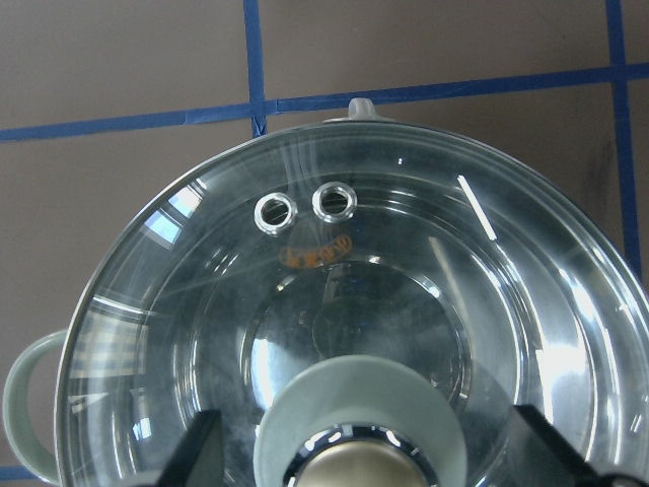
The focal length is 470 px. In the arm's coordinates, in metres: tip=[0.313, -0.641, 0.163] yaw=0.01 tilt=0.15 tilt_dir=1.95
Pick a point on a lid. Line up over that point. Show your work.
Lid: at (492, 293)
Spot straight below the gripper: (362, 416)
Gap right in the image ≈ 0.069 m
Gap up in the image ≈ 0.035 m
Image right, in the arm's axes = (cos(yaw), sin(yaw)) = (cos(0.01), sin(0.01)) = (1.000, 0.010)
Image up, in the arm's axes = (-sin(yaw), cos(yaw)) = (-0.010, 1.000)
Move = gap right × image right + gap up × image up = 0.069 × (1.000, 0.010) + 0.035 × (-0.010, 1.000) = (0.069, 0.036) m
Goal = tip + move = (0.313, -0.641) + (0.069, 0.036) = (0.382, -0.605) m
Distance to move = √(0.069² + 0.036²) = 0.078 m
Lined up already (within 0.02 m)? 0.078 ≥ 0.02, so no
